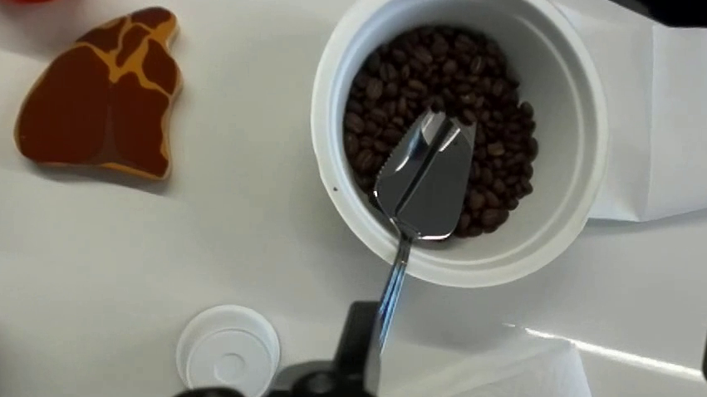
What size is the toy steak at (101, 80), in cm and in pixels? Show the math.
Real size ≈ 6.7 cm
Opposite edges: (90, 165), (110, 21)
Size in the image = √((110 − 90)² + (165 − 21)²) = 145 px
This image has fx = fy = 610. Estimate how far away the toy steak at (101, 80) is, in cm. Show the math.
Depth = focal length × real size ÷ size in the image = 610 × 6.7 ÷ 145 = 28.2 cm
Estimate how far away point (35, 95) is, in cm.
27.3
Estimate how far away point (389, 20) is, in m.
0.291
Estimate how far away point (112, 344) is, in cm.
29.8
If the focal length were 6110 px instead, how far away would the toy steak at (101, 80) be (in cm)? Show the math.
Depth = focal length × real size ÷ size in the image = 6110 × 6.7 ÷ 145 = 282.3 cm
